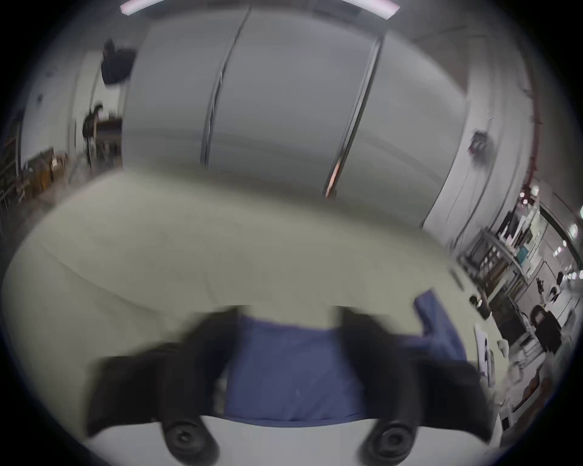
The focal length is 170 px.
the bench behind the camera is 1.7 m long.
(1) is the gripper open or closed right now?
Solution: the gripper is open.
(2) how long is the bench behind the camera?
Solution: 1.7 m
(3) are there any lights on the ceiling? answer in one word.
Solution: yes
(4) Which one is more distant from the lens: the point at 386,293 or the point at 266,305?
Solution: point at 386,293
(5) How far back from the lens is the point at 247,379? Answer in mm. A rough figure will do. Leave out the unit.
Solution: 149
(6) Which of the point at 329,130 or the point at 355,295 is the shorter distance from the camera?
Solution: point at 355,295
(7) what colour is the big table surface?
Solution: pale greenish beige
(8) How far is the spot seen at 290,371 from me, looking through this camera? Answer in mm. A rough figure will do. Leave out the unit.
Solution: 169
